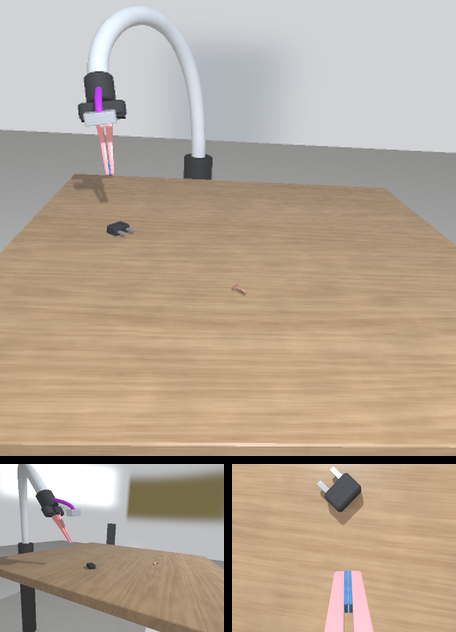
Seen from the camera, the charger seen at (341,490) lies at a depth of 18 cm.
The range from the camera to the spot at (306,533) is 21 cm.
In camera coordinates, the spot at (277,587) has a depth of 21 cm.
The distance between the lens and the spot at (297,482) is 21 cm.
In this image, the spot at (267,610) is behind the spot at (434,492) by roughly 3 cm.
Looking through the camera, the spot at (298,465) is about 21 cm away.
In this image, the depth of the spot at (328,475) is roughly 20 cm.
